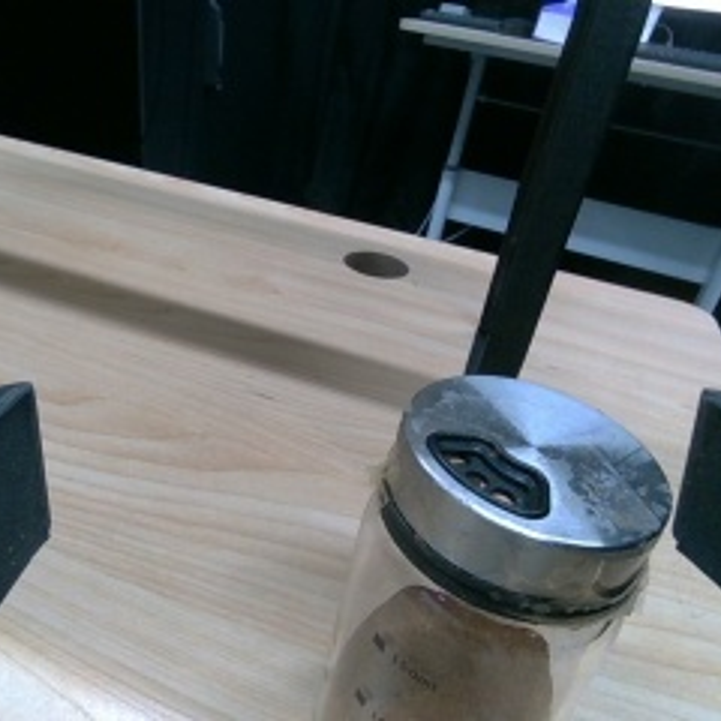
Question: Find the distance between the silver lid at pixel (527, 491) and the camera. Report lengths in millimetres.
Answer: 123 mm

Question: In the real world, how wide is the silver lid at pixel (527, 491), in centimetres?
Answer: 5.0 cm

